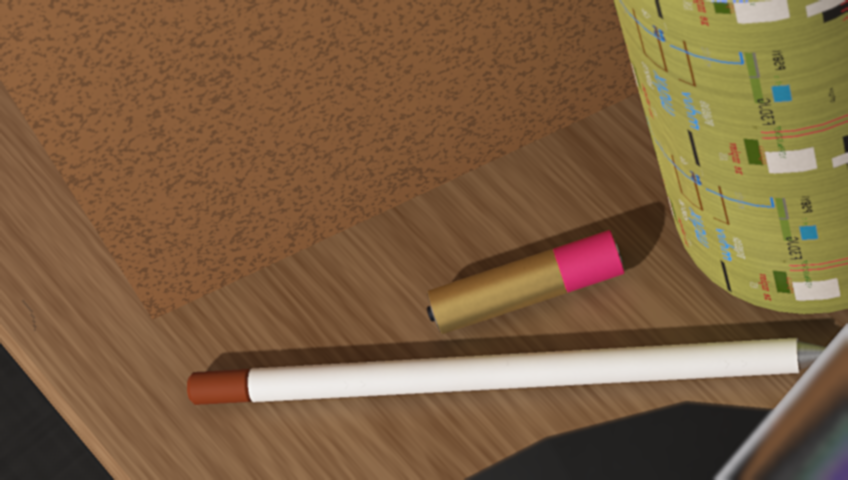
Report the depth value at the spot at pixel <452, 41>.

I'd say 62.1 cm.

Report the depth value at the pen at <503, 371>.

I'd say 62.9 cm.

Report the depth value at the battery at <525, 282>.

I'd say 63.5 cm.

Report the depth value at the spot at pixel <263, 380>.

I'd say 64.0 cm.

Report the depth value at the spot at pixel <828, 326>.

I'd say 62.5 cm.

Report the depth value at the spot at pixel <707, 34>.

I'd say 52.9 cm.

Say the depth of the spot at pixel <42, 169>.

Close to 69.1 cm.

